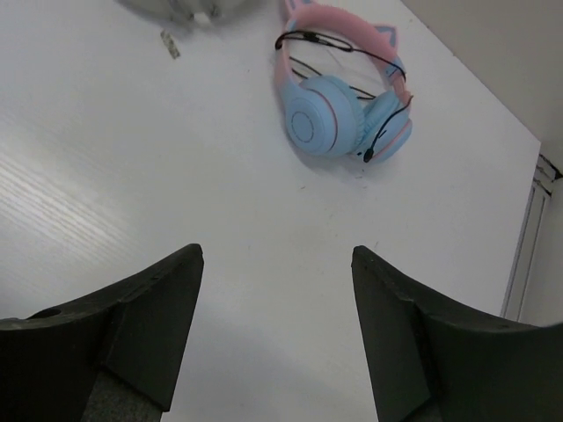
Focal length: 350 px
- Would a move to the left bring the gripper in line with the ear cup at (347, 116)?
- nope
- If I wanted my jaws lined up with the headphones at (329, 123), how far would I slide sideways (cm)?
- 4.3 cm right
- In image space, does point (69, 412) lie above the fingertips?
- nope
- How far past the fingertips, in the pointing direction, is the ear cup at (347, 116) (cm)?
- roughly 20.7 cm
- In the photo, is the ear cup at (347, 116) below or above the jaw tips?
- above
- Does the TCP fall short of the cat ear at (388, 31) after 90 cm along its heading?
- nope
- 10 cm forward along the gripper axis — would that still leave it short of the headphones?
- yep
